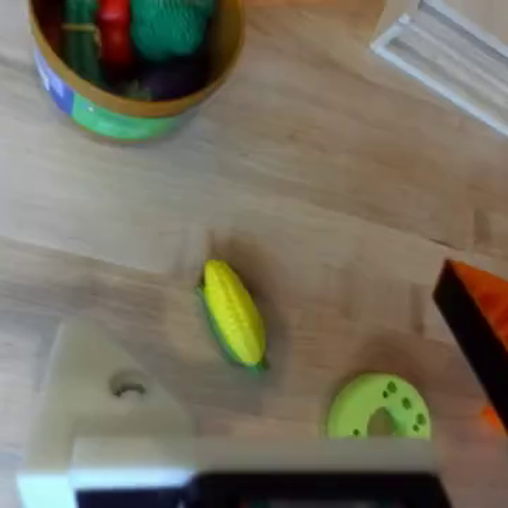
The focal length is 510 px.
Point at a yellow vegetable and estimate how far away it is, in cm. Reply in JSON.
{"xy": [236, 322], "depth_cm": 37.6}
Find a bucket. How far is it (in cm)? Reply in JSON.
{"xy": [123, 119], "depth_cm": 33.6}
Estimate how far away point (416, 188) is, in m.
0.48
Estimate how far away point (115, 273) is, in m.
0.39
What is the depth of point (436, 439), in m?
0.45
